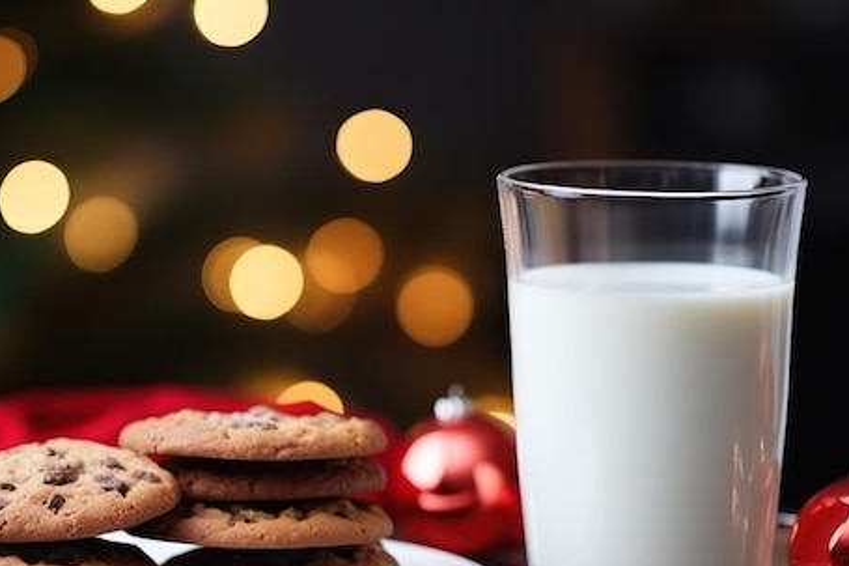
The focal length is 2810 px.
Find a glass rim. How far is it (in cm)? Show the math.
Position in the image: (650, 193)
Edges: (497, 178), (807, 182)
Size in the image = √((807 - 497)² + (182 - 178)²) = 310 px
Physical size ≈ 8.4 cm
Depth = focal length · physical size / size in the image = 2810 · 8.4 / 310 = 76.1 cm
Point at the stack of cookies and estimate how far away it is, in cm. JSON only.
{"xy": [28, 550], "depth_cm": 71.0}
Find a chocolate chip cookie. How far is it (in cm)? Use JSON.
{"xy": [43, 494], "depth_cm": 70.7}
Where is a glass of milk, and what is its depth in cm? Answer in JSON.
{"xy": [650, 400], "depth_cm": 73.3}
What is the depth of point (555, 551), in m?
0.752
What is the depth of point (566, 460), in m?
0.747
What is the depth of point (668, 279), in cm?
74.3
